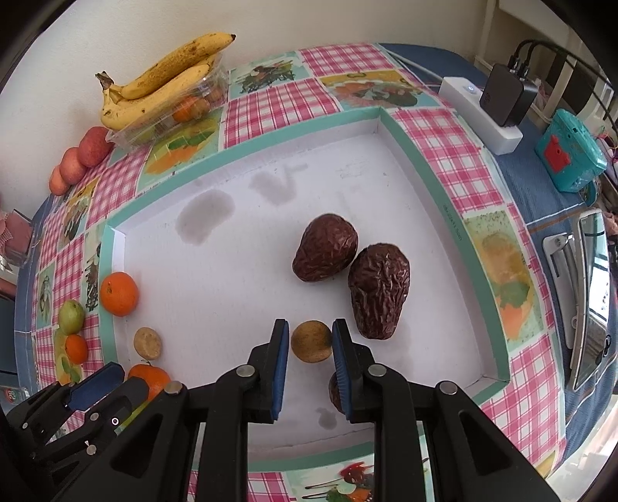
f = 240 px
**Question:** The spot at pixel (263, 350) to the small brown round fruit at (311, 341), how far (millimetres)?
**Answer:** The distance is about 35 mm.

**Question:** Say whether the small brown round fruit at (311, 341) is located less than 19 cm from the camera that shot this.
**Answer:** yes

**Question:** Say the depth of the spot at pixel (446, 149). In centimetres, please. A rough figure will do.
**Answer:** Roughly 17 cm.

